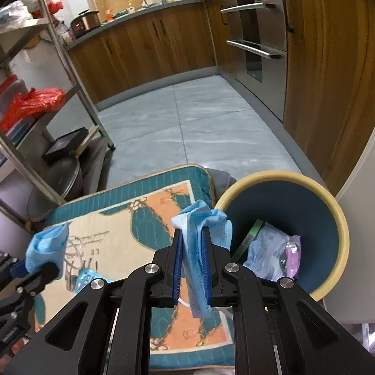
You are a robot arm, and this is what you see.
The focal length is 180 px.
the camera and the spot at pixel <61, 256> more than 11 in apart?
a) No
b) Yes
a
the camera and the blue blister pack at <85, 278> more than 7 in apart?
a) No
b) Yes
b
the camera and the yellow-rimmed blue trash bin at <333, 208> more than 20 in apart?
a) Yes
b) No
b
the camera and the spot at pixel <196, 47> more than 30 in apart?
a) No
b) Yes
b
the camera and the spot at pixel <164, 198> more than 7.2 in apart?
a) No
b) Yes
b
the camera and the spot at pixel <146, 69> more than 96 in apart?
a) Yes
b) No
b
